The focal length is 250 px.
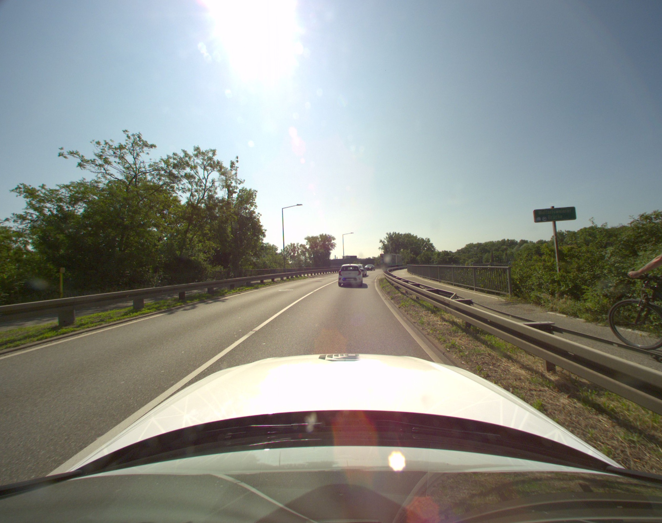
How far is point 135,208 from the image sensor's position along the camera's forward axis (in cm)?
1208

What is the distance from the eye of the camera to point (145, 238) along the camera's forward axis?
13.0 m

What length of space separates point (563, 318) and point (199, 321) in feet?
27.5

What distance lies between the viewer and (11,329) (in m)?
5.69

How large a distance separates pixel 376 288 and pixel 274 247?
59.4ft

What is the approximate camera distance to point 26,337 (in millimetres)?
4818

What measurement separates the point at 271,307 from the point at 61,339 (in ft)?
15.8

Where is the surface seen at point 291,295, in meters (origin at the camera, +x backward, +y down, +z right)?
(-11.50, 1.65, -2.05)

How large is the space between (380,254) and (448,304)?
49.6 meters

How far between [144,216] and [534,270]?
1787 centimetres

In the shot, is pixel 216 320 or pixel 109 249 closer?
pixel 216 320

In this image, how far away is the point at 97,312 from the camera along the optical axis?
712cm

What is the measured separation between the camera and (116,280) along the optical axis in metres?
11.9

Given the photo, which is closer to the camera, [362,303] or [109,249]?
[362,303]

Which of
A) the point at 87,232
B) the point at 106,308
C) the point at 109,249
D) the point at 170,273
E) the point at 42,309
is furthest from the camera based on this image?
the point at 170,273

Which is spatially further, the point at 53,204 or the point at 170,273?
the point at 170,273

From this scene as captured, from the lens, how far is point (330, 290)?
13427 millimetres

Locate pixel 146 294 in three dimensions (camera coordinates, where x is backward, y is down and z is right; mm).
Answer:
(-8037, 1113, -6151)

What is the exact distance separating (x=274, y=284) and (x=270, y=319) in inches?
459

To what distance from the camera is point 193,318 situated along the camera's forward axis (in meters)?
6.93

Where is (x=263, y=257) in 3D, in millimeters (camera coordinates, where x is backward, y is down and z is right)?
(-33151, -325, -9692)

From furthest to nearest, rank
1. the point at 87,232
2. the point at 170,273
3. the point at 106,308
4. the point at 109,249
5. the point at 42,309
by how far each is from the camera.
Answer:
1. the point at 170,273
2. the point at 109,249
3. the point at 87,232
4. the point at 106,308
5. the point at 42,309

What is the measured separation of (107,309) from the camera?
8276 millimetres
